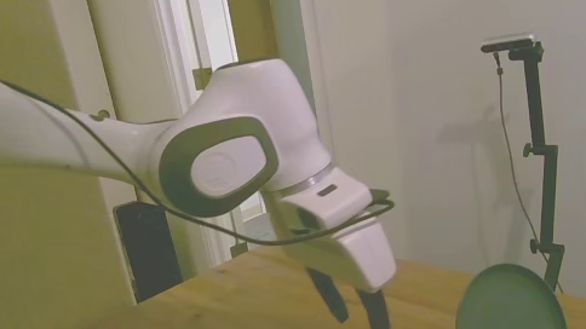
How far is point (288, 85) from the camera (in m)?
0.486
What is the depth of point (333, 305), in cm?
63.1
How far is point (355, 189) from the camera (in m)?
0.495
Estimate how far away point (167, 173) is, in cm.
42.9
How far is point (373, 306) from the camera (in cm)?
54.7
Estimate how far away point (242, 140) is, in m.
0.444
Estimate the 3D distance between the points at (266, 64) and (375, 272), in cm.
23.6
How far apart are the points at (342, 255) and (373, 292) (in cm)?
6.7
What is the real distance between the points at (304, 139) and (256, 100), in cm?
6.4
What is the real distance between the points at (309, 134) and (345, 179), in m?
0.061
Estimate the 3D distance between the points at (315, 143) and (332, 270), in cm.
14.8
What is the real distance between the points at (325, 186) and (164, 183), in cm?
15.9
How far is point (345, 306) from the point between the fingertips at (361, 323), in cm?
4.2
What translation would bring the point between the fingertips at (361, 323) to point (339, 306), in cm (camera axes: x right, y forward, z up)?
-2.9, 2.8, 1.4
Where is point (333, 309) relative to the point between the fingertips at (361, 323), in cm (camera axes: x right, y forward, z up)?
-3.6, 2.3, 1.2
